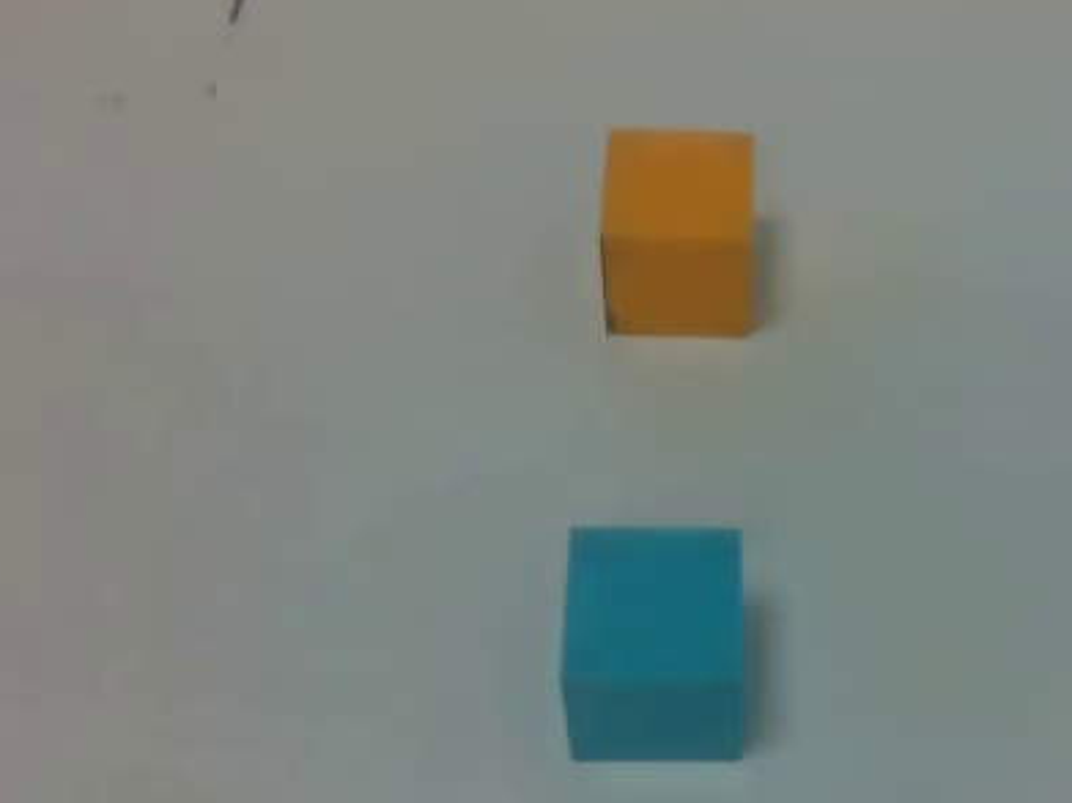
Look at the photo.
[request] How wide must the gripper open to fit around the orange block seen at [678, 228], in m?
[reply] 0.042m
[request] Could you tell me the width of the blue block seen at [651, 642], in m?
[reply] 0.041m
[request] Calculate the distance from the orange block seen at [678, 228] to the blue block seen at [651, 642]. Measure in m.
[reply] 0.134m
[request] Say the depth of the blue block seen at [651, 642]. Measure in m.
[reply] 0.374m
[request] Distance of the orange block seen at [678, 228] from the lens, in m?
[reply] 0.453m
